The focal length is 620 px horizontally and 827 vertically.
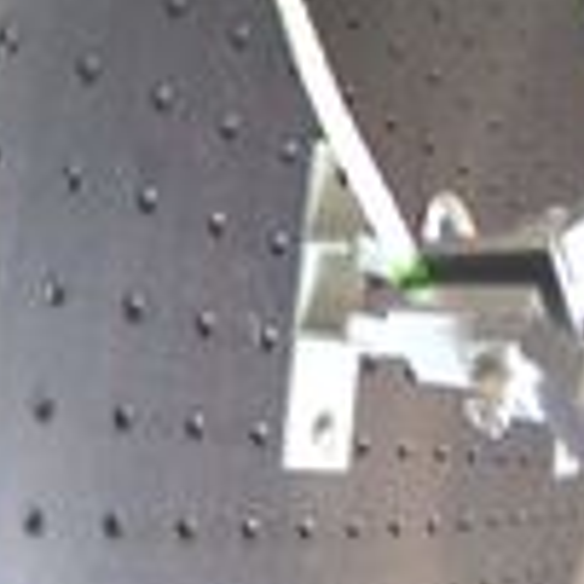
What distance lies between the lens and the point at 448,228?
260mm

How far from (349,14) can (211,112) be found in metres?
0.073

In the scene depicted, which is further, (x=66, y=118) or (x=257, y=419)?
(x=257, y=419)

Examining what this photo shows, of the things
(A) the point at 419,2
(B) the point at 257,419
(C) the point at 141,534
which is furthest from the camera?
(A) the point at 419,2

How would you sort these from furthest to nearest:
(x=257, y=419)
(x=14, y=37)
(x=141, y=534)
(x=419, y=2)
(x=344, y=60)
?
(x=419, y=2) → (x=344, y=60) → (x=257, y=419) → (x=141, y=534) → (x=14, y=37)

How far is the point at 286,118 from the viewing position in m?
0.213

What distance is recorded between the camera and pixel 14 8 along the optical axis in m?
0.155

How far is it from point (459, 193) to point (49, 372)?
0.187 metres

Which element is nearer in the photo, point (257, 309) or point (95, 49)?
point (95, 49)

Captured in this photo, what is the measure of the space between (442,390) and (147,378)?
0.137 m

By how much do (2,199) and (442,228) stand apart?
177 millimetres

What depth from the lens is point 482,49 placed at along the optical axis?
287mm

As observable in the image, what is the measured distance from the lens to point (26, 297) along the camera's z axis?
158mm

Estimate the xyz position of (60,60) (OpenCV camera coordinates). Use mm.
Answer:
(-66, -50, 164)

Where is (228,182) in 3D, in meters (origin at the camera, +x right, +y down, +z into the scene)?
(-0.021, -0.027, 0.199)

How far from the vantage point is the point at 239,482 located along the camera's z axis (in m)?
0.200

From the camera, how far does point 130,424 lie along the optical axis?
0.177 metres

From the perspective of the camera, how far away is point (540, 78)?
1.055 feet

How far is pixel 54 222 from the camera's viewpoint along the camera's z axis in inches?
6.44

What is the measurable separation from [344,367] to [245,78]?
0.086 meters

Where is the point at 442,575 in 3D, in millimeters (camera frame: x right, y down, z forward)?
(69, 97, 264)

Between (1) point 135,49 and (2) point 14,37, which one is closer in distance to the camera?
(2) point 14,37

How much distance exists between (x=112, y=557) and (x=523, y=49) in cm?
27.8
